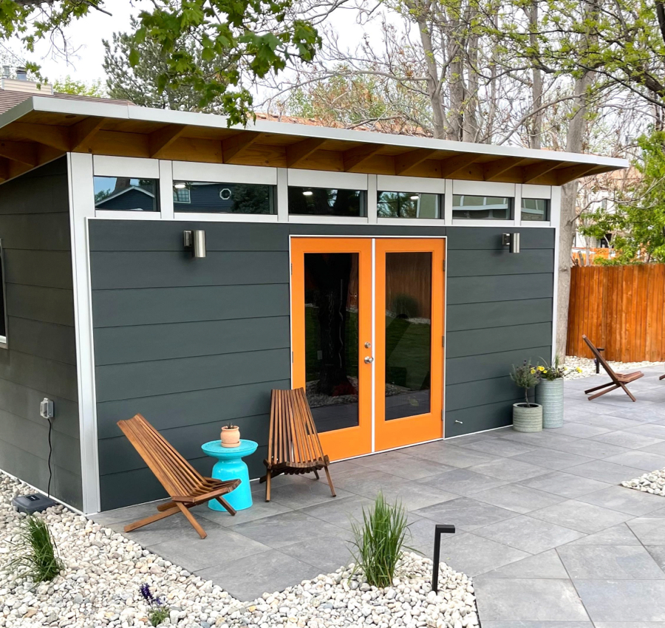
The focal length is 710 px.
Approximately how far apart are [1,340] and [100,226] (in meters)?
2.06

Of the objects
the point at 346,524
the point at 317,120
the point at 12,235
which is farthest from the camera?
the point at 317,120

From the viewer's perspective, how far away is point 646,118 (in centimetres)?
1436

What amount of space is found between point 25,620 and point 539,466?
14.1 feet

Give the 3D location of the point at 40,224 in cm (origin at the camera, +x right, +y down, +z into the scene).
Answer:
(-220, -68, 536)

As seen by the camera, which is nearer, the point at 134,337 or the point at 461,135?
the point at 134,337

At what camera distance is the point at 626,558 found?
166 inches

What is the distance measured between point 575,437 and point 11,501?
5343 mm

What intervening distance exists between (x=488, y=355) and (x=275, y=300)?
9.00 ft

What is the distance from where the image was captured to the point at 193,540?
15.1ft

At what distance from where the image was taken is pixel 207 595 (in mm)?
3771

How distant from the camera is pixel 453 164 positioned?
691 centimetres

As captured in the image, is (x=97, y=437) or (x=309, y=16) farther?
(x=309, y=16)

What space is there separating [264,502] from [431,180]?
348cm

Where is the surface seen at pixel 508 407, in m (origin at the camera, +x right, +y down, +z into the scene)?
(1.94, 1.03, 7.84)

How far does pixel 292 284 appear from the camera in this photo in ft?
20.0

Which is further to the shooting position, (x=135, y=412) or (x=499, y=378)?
(x=499, y=378)

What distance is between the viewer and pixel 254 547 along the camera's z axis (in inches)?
175

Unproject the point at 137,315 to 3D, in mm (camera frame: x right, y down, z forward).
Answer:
(-1442, 14, 5242)

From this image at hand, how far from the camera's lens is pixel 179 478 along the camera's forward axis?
4.89 metres

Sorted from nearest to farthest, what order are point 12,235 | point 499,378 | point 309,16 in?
point 12,235
point 499,378
point 309,16

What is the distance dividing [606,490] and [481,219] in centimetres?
306

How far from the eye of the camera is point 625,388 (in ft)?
30.3
